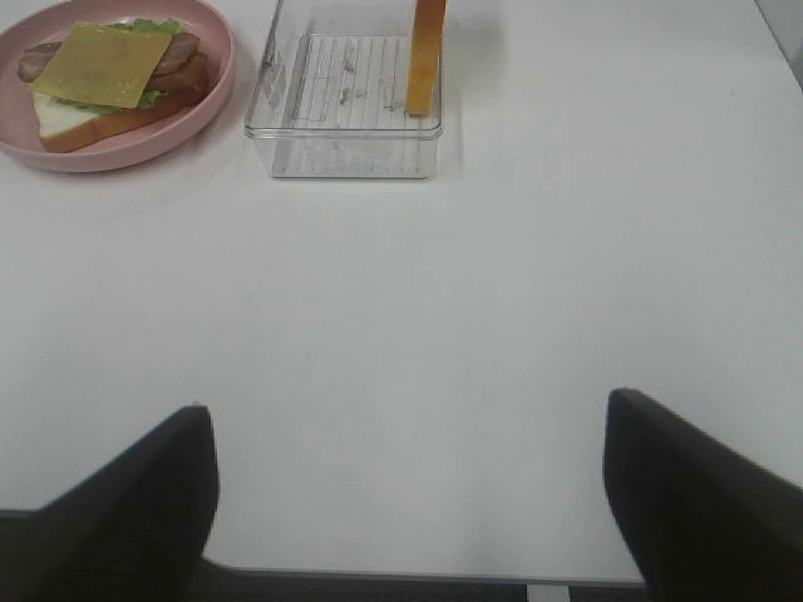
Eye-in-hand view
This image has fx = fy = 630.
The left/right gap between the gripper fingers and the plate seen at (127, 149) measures 18.3 cm left.
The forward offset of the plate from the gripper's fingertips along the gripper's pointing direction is 34.4 cm.
